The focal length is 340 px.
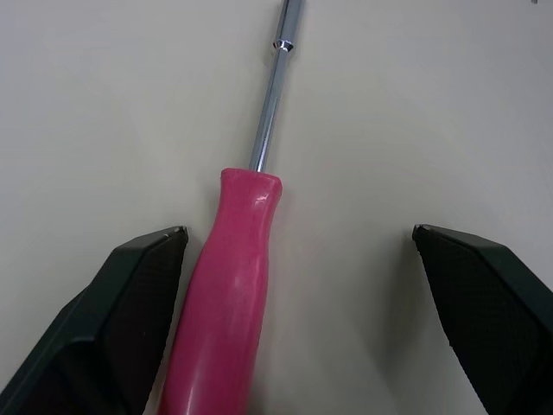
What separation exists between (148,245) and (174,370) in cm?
3.1

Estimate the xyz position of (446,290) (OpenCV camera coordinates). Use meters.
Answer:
(0.041, 0.020, 0.081)

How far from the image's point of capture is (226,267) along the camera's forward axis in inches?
3.51

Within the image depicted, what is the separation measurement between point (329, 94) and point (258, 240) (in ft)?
0.197

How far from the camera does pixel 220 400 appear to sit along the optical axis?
0.079 metres

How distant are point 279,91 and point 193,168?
0.039 metres

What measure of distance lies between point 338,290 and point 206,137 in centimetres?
6.5

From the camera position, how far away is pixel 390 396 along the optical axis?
0.288ft

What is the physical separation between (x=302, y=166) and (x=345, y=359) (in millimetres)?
59

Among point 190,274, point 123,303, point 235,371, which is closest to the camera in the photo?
point 123,303

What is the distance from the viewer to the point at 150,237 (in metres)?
0.087

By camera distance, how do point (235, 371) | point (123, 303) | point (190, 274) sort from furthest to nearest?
point (190, 274), point (235, 371), point (123, 303)

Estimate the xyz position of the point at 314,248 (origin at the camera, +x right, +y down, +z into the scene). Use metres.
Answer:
(0.012, 0.013, 0.103)

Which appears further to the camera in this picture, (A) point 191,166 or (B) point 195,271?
(A) point 191,166

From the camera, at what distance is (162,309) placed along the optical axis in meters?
0.083

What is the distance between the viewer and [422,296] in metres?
0.097

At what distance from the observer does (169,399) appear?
3.09 inches

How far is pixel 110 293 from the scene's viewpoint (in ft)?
0.200

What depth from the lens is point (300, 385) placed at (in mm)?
90

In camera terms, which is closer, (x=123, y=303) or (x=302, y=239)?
(x=123, y=303)

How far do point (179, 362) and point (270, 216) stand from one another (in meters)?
0.044

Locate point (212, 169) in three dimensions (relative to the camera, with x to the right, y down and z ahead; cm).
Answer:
(-2.1, -1.2, 11.2)
